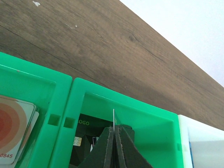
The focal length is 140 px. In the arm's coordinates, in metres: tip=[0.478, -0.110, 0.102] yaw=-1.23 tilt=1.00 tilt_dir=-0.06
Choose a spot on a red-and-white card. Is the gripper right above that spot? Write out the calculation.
Red-and-white card: at (14, 128)
Where the gripper would land: (82, 141)
Error right in the picture ≈ -0.065 m
Error up in the picture ≈ 0.009 m
Picture right, in the arm's axes = (cos(yaw), sin(yaw)) = (cos(-1.23), sin(-1.23)) = (0.334, -0.942)
Picture up, in the arm's axes = (-sin(yaw), cos(yaw)) = (0.942, 0.334)
Move = error right × picture right + error up × picture up = -0.065 × (0.334, -0.942) + 0.009 × (0.942, 0.334) = (-0.013, 0.064) m
Target = tip + move = (0.478, -0.110) + (-0.013, 0.064) = (0.465, -0.046) m
Distance to move = √((-0.013)² + 0.064²) = 0.065 m
Lined up (within 0.02 m)? 0.065 ≥ 0.02, so no
